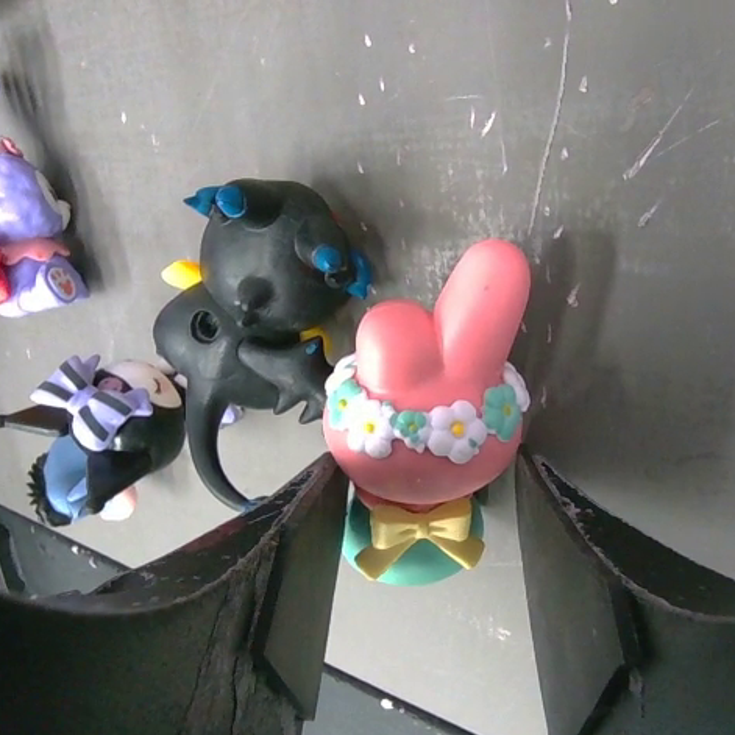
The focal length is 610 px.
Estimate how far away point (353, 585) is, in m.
0.202
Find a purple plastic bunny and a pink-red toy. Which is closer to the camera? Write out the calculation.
Purple plastic bunny: at (19, 272), depth ~ 20.9 cm
Pink-red toy: at (428, 401), depth ~ 11.7 cm
Comparison: 11.7 < 20.9
Answer: pink-red toy
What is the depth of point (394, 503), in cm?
13.4
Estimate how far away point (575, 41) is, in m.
0.117
